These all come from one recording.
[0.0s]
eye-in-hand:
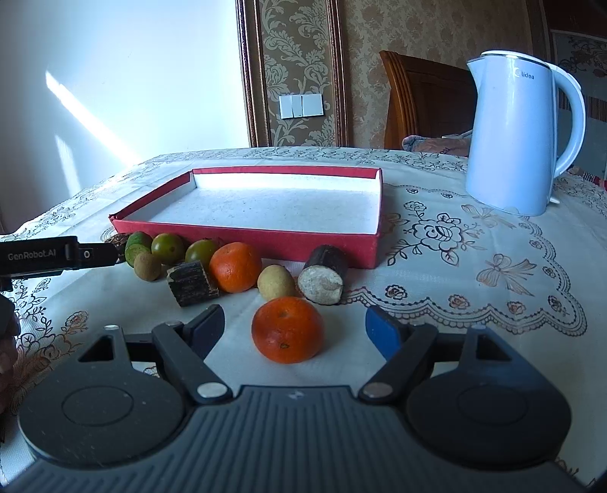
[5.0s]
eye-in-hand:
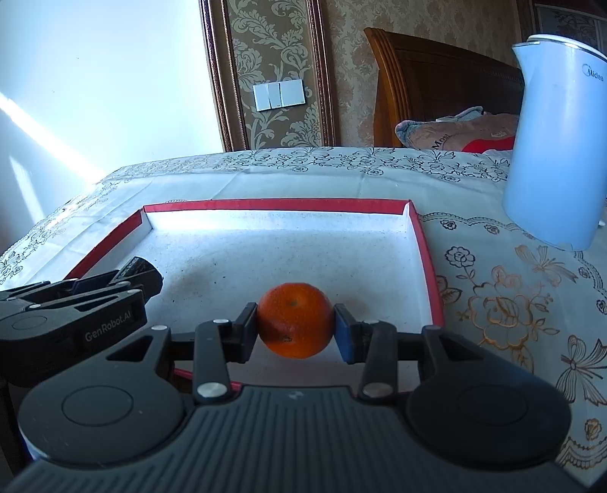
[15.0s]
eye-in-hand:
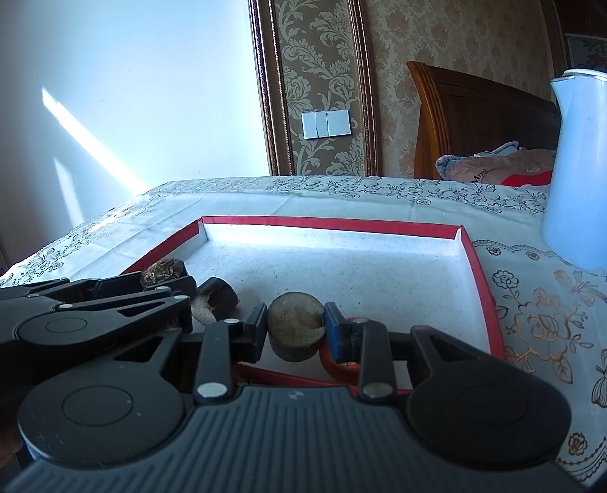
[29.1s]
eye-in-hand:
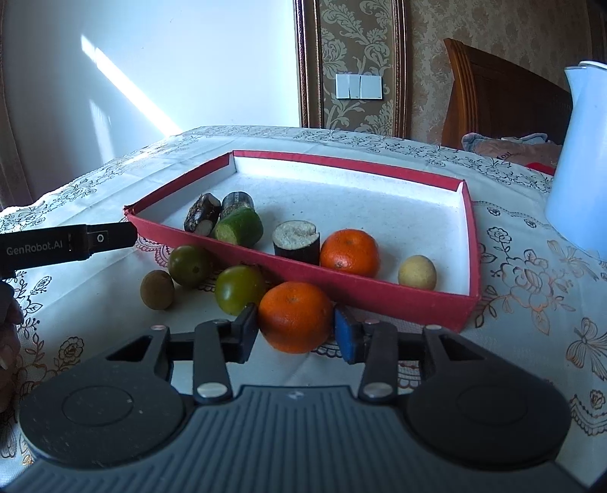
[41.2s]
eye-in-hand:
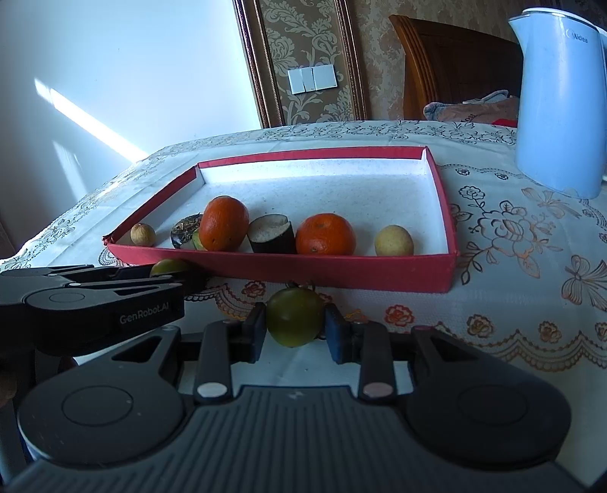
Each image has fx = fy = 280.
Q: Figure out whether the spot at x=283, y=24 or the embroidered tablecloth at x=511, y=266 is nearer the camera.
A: In the depth comparison of the embroidered tablecloth at x=511, y=266 and the spot at x=283, y=24, the closer one is the embroidered tablecloth at x=511, y=266.
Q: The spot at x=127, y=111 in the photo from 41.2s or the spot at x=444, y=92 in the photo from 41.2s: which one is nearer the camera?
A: Looking at the spot at x=127, y=111 in the photo from 41.2s and the spot at x=444, y=92 in the photo from 41.2s, what sits nearer the lens is the spot at x=127, y=111 in the photo from 41.2s.
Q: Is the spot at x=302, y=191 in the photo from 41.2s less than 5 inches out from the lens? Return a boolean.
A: false
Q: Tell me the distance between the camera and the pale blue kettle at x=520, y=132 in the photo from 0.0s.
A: From the lens, the pale blue kettle at x=520, y=132 in the photo from 0.0s is about 10.7 inches away.
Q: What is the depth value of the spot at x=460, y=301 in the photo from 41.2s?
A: The spot at x=460, y=301 in the photo from 41.2s is at a depth of 6.1 inches.
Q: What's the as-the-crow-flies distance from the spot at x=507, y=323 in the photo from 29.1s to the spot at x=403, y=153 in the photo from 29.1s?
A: As the crow flies, the spot at x=507, y=323 in the photo from 29.1s to the spot at x=403, y=153 in the photo from 29.1s is 15.2 inches.
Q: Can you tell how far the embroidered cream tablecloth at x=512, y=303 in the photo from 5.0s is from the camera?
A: Relative to the camera, the embroidered cream tablecloth at x=512, y=303 in the photo from 5.0s sits at a depth of 6.8 inches.
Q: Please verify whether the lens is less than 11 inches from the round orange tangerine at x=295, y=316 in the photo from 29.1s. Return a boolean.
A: true
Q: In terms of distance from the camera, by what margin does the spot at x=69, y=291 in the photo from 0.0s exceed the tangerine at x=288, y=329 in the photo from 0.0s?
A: With the tangerine at x=288, y=329 in the photo from 0.0s set to zero depth, the spot at x=69, y=291 in the photo from 0.0s sits at 3.2 inches.
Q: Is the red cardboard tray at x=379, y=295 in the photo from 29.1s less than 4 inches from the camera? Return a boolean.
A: false
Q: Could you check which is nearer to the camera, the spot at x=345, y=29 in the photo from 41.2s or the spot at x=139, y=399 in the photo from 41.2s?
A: Of the spot at x=345, y=29 in the photo from 41.2s and the spot at x=139, y=399 in the photo from 41.2s, the lower depth value goes to the spot at x=139, y=399 in the photo from 41.2s.
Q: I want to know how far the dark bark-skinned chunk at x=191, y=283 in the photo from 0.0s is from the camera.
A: The depth of the dark bark-skinned chunk at x=191, y=283 in the photo from 0.0s is 8.0 inches.
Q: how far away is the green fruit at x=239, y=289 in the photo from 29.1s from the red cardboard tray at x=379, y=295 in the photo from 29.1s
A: Going straight from the red cardboard tray at x=379, y=295 in the photo from 29.1s to the green fruit at x=239, y=289 in the photo from 29.1s covers 3.4 inches.
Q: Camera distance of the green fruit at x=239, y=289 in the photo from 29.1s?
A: The distance from the camera to the green fruit at x=239, y=289 in the photo from 29.1s is 6.8 inches.
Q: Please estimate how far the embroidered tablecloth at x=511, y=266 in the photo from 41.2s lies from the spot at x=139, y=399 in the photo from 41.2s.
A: The Euclidean distance from the embroidered tablecloth at x=511, y=266 in the photo from 41.2s to the spot at x=139, y=399 in the photo from 41.2s measures 9.1 inches.
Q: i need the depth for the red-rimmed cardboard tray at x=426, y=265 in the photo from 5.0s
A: Measured from the camera, the red-rimmed cardboard tray at x=426, y=265 in the photo from 5.0s is 7.3 inches away.
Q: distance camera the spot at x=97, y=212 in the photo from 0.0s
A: The estimated depth of the spot at x=97, y=212 in the photo from 0.0s from the camera is 17.2 inches.
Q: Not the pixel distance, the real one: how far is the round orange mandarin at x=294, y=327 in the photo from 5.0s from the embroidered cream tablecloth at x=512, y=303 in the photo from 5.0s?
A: The distance separating the round orange mandarin at x=294, y=327 in the photo from 5.0s and the embroidered cream tablecloth at x=512, y=303 in the photo from 5.0s is roughly 7.2 inches.
